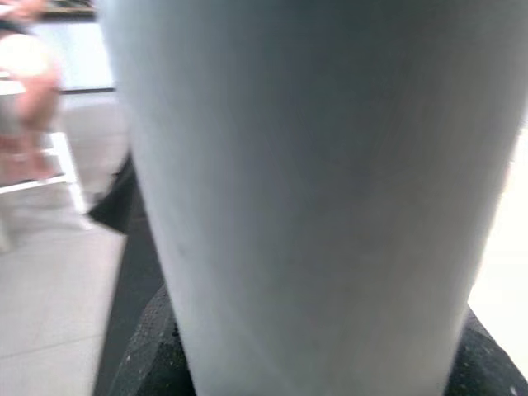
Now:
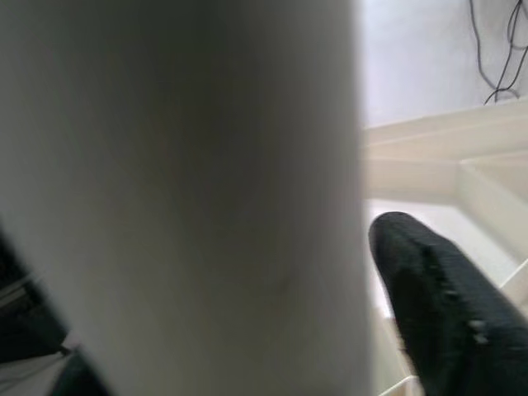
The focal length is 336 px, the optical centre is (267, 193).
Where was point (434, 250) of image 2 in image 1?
on the gripper
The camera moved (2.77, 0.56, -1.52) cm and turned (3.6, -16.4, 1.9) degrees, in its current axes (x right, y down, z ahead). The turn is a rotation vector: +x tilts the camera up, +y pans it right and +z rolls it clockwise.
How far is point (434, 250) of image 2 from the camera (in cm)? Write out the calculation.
In image 1: it moves with the camera, so can't triangulate
Estimated depth: about 7.0 cm
